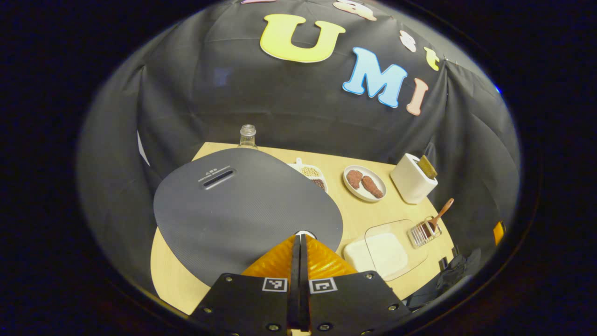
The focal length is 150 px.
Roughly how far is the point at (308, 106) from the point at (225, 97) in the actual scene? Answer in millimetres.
363 mm
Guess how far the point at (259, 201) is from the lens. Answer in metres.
0.174 m
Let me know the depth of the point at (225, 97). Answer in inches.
19.2 in
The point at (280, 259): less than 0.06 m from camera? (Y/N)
N
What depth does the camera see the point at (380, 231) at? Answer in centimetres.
40.0 cm
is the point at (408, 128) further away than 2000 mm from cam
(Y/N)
N
